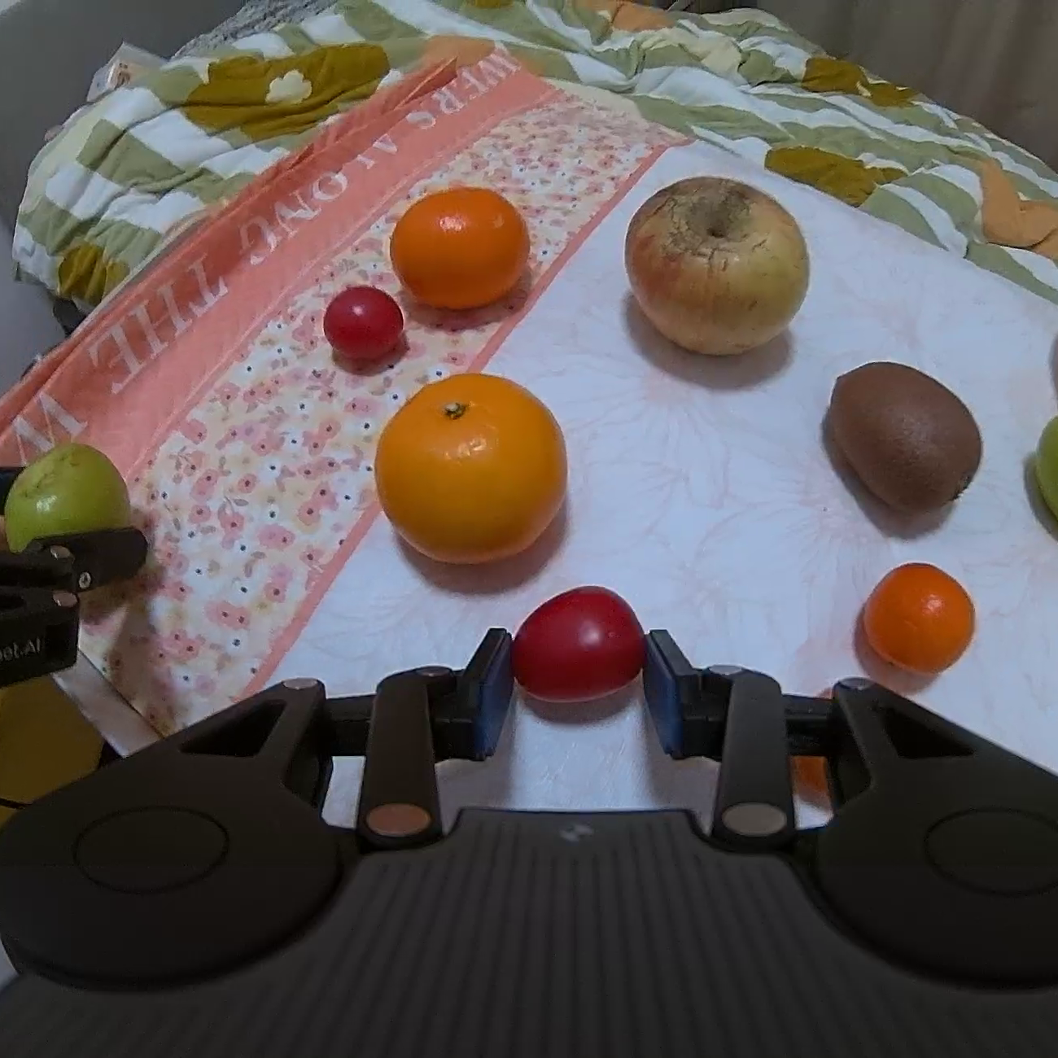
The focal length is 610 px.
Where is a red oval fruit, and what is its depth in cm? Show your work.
Pixel: (576, 648)
Edge pixels: (556, 596), (596, 698)
Size in pixels = √((596 − 556)² + (698 − 596)²) = 110 px
True size ≈ 2.6 cm
Depth = focal length × true size / size in pixels = 610 × 2.6 / 110 = 14.4 cm
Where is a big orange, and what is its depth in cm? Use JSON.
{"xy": [473, 453], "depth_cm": 16.3}
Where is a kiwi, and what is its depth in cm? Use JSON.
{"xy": [902, 431], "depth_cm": 18.6}
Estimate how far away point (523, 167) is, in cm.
31.2
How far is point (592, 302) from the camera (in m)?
0.256
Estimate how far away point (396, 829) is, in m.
0.056
